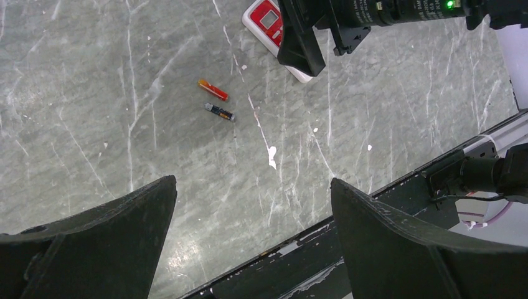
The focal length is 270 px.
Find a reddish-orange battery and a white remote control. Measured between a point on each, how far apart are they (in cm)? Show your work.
Reddish-orange battery: pixel (212, 88), depth ≈ 35.6 cm
White remote control: pixel (261, 18), depth ≈ 37.6 cm
Gap across the image ≈ 12.3 cm
Depth gap = 37.6 - 35.6 = 2.0 cm
Distance = √(gap across the image² + depth gap²) = √(12.3² + 2.0²) = 12.5 cm
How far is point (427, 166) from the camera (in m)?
0.495
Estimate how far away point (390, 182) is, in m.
0.463
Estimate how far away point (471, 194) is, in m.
0.523
